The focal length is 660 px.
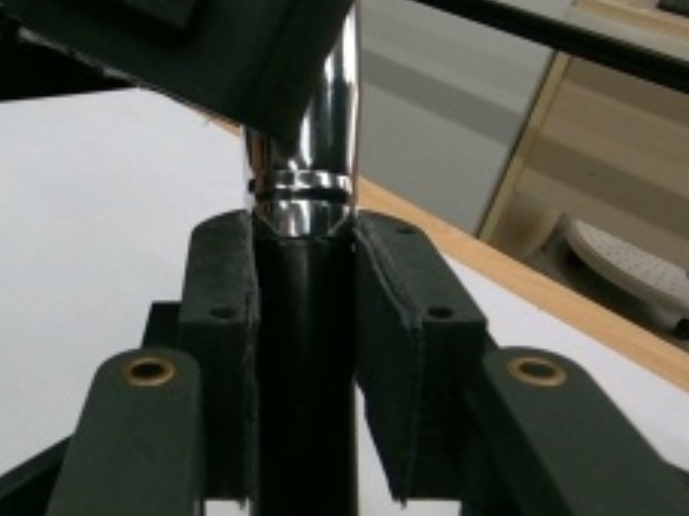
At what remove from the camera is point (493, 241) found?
165.2 cm

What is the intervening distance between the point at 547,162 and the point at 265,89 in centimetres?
151.3

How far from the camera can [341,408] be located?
86 mm

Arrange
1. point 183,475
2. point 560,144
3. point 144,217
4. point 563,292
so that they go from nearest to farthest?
point 183,475, point 144,217, point 563,292, point 560,144

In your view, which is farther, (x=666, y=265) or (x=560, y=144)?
(x=666, y=265)

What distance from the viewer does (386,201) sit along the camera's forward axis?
1.923ft

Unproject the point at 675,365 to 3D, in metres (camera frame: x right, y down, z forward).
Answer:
(0.217, 0.071, 0.481)

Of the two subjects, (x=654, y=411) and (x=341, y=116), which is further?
(x=654, y=411)

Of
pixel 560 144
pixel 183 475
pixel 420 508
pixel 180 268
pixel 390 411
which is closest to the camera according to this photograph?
pixel 183 475

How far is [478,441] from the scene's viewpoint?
0.236 ft

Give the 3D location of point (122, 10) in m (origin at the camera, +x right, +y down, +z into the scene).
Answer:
(-0.028, -0.032, 0.080)

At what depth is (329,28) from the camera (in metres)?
0.076

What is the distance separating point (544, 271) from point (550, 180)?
1.670 ft

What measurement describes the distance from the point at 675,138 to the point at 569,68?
9.52 inches

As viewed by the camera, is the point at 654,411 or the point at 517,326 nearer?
the point at 654,411

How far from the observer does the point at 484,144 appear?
1553 mm

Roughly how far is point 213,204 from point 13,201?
132 millimetres

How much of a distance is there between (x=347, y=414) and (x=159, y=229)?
33.9 cm

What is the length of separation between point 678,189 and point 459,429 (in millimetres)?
1446

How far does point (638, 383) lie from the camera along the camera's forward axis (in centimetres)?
40.6

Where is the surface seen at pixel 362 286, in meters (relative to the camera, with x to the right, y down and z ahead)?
(0.002, 0.004, 0.086)

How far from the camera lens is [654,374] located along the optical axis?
419mm

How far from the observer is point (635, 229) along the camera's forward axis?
144.4cm
